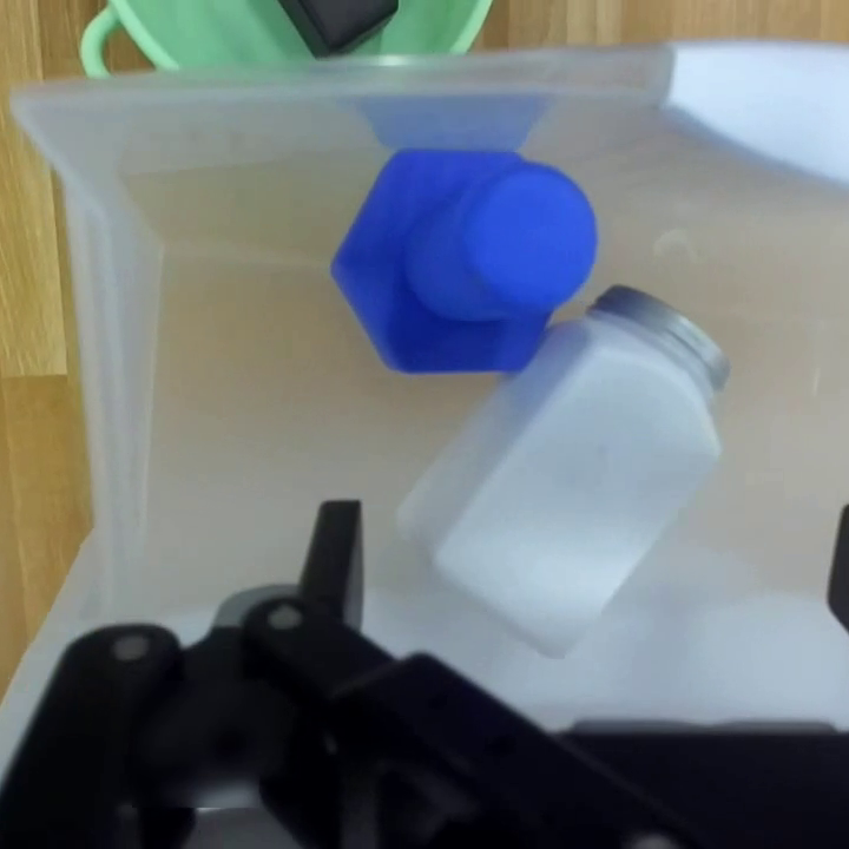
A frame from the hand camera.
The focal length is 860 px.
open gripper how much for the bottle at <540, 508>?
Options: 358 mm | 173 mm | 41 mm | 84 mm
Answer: 41 mm
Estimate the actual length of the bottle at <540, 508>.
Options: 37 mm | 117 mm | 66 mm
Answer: 66 mm
